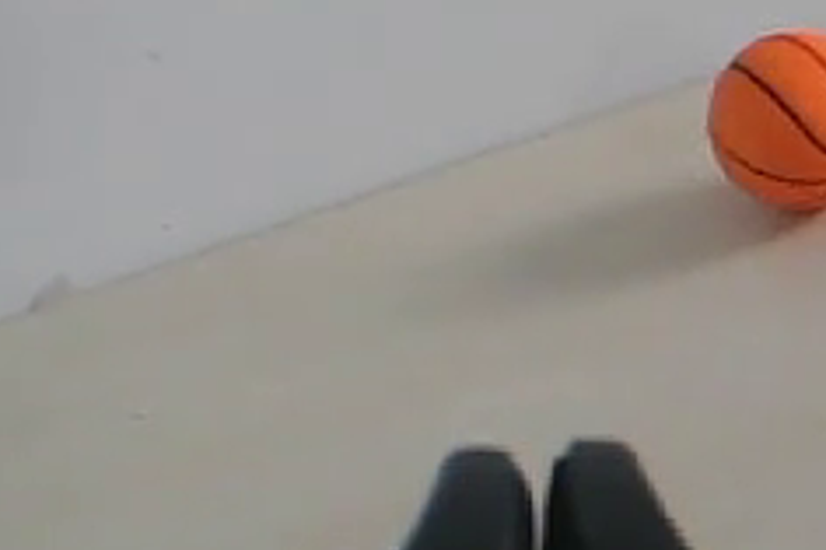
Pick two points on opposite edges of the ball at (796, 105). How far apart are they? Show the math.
Actual size ≈ 6.0 cm
Opposite edges: (796, 33), (796, 211)
Size in pixels = 211 − 33 = 178 px
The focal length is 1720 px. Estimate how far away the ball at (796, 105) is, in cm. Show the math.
Depth = focal length × actual size ÷ size in pixels = 1720 × 6.0 ÷ 178 = 58.0 cm
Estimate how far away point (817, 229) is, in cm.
58.1
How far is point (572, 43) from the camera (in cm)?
70.0
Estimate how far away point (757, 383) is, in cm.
51.5
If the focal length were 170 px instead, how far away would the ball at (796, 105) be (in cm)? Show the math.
Depth = focal length × actual size ÷ size in pixels = 170 × 6.0 ÷ 178 = 5.7 cm
